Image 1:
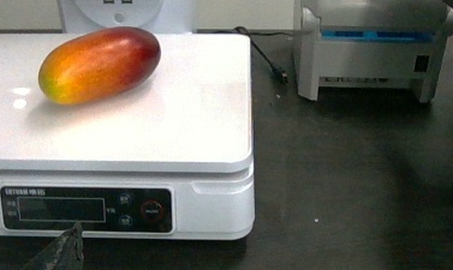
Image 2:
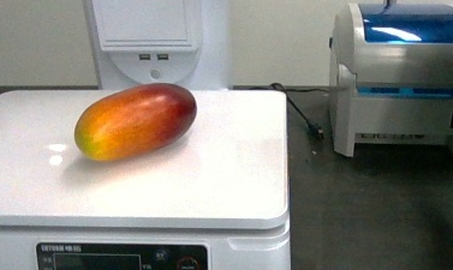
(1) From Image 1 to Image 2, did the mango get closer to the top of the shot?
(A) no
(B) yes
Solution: A
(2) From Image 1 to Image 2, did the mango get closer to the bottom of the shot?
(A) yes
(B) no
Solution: A
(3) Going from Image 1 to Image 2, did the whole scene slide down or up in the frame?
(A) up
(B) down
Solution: B
